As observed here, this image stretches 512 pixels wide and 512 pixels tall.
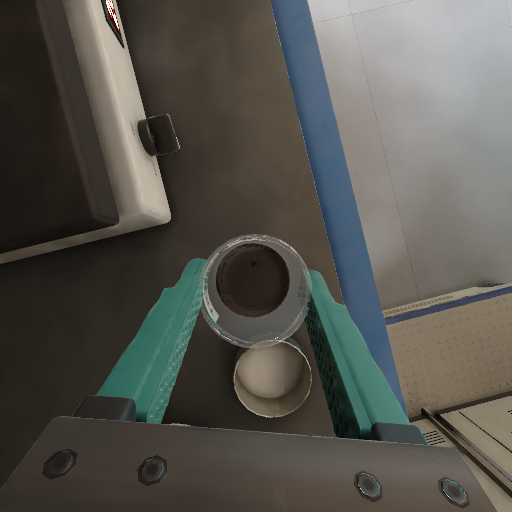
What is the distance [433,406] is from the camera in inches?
38.62

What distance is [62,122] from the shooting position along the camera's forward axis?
0.149 metres

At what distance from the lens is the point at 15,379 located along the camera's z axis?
259mm

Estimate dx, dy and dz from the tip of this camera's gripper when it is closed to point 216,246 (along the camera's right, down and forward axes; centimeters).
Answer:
(-3.5, -2.1, 9.4)

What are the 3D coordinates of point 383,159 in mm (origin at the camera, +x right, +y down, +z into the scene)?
(492, -372, 1121)

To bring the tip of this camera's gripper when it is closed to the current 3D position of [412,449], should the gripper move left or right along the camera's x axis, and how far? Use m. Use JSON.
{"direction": "right", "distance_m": 0.032}

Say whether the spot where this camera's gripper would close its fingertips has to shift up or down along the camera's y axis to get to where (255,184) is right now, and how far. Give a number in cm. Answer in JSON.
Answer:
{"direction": "up", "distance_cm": 7.7}

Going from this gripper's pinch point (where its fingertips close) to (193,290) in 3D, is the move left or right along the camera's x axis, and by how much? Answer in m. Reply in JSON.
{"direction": "left", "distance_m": 0.027}

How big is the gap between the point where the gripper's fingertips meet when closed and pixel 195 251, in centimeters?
10.9

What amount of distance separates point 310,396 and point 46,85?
0.959 ft

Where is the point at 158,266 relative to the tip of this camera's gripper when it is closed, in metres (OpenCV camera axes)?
(-0.087, -0.003, 0.093)

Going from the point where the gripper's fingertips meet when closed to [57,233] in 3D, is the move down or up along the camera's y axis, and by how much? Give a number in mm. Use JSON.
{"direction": "up", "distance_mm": 25}

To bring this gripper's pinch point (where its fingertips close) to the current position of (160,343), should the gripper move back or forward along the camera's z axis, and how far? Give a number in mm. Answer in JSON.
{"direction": "back", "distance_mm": 75}

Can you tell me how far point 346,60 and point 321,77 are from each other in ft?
3.448

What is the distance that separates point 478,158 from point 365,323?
1223 mm

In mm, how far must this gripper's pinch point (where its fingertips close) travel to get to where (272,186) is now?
122

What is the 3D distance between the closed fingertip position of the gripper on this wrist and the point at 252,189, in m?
0.119

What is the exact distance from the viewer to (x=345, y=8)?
110.5cm

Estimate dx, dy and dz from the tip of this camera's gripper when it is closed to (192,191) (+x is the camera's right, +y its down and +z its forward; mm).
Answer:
(-56, -70, 93)

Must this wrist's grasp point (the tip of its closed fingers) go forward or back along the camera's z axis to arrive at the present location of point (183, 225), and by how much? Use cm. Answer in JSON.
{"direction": "forward", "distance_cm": 9.3}
